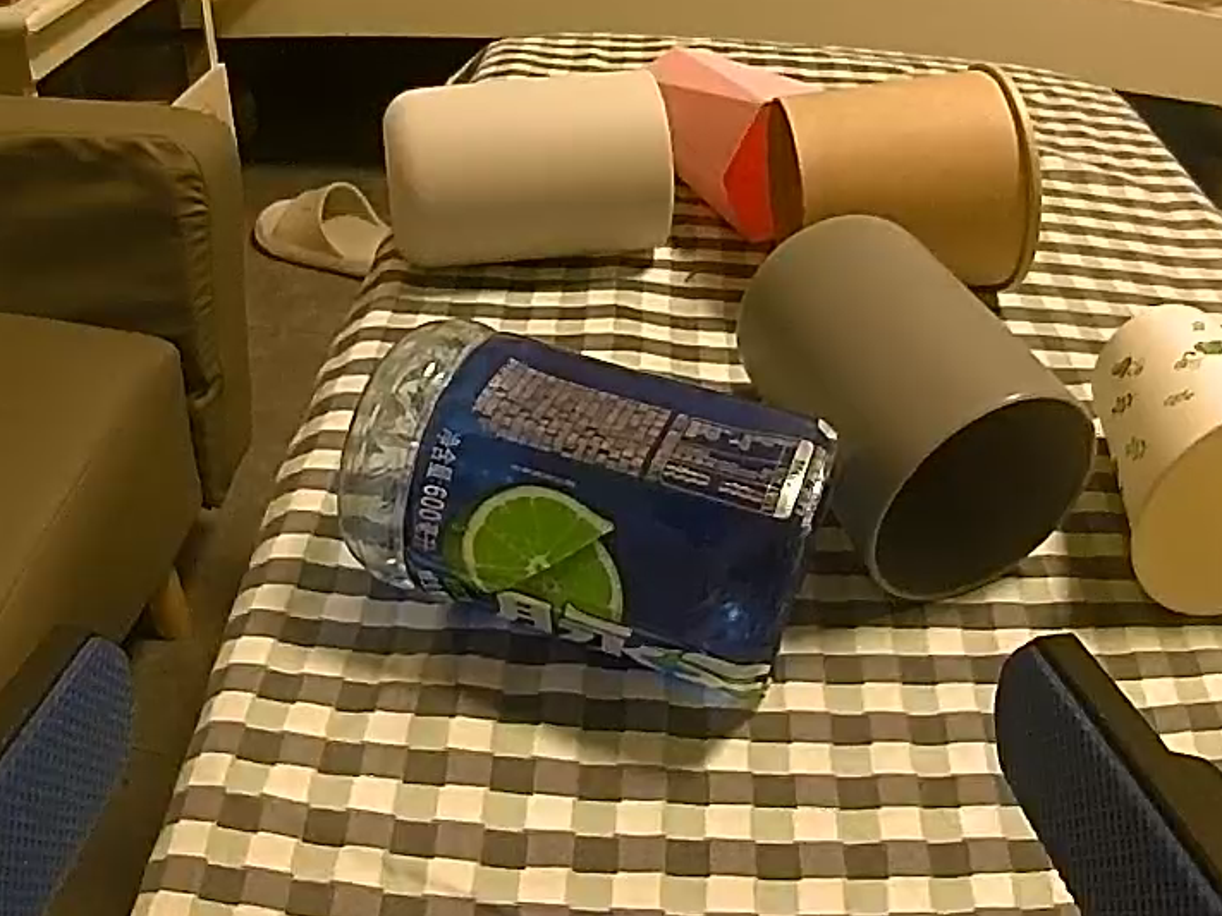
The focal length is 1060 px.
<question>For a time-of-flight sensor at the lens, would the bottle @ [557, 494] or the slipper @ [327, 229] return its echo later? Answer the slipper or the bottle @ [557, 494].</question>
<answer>The slipper.</answer>
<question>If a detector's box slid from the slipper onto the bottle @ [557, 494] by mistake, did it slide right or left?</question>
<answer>Right.</answer>
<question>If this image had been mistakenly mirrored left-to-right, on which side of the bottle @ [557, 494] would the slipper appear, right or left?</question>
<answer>Right.</answer>
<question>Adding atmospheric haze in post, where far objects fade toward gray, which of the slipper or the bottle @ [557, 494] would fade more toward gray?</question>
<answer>The slipper.</answer>
